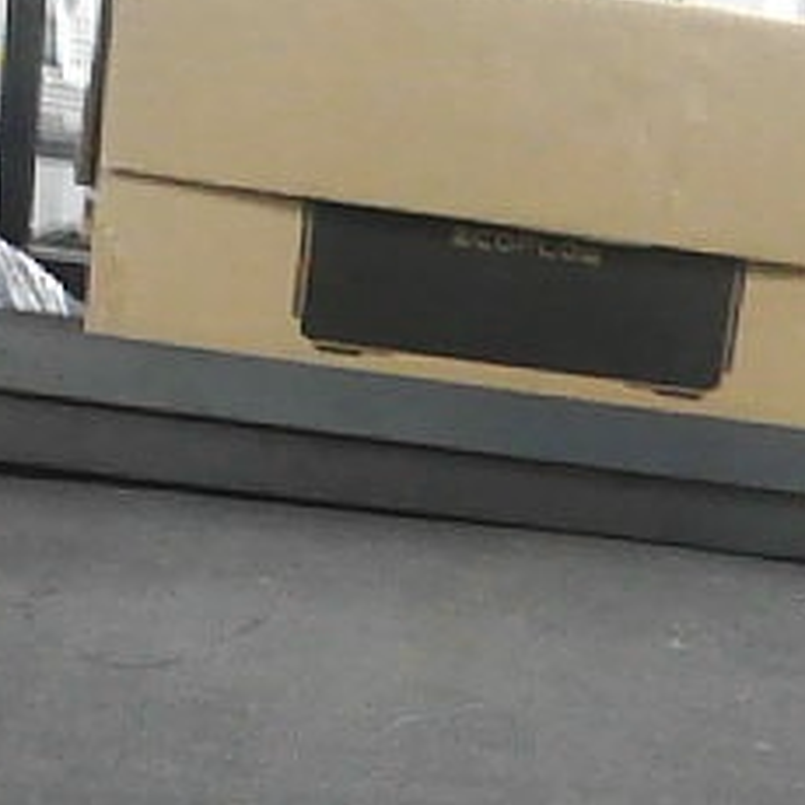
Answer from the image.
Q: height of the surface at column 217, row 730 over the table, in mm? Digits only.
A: 0
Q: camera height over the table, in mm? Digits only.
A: 263
